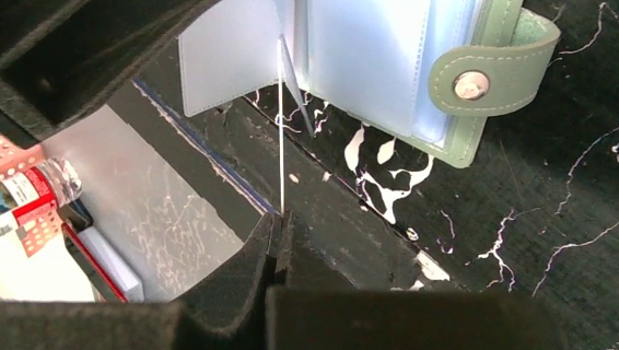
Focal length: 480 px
How far into the scene is pixel (139, 49), counting from the camera? Roughly is fine.
Answer: About 0.12 m from the camera.
Is pixel (323, 233) in excess of 0.4 m from the lens? (Y/N)
Answer: N
Depth check: is pixel (477, 16) in front of pixel (282, 161) from the camera's point of view? (Y/N)
Answer: Y
Report the depth value at pixel (293, 135). Roughly is fine.
Answer: Approximately 0.25 m.
Is it the case that pixel (279, 2) is closer to the camera than pixel (573, 74)? (Y/N)
Answer: N
